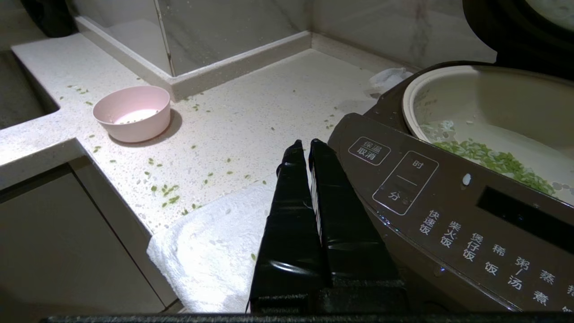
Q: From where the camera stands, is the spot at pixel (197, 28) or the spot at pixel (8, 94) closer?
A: The spot at pixel (197, 28) is closer to the camera.
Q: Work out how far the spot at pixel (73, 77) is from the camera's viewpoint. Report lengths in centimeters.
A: Somewhere near 57.8 cm.
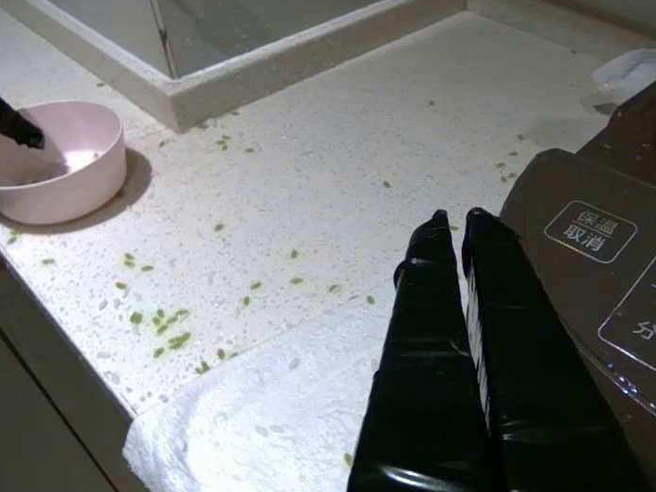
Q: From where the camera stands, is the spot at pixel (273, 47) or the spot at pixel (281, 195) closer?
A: The spot at pixel (281, 195) is closer to the camera.
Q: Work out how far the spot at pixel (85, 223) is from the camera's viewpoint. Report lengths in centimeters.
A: Somewhere near 45.1 cm.
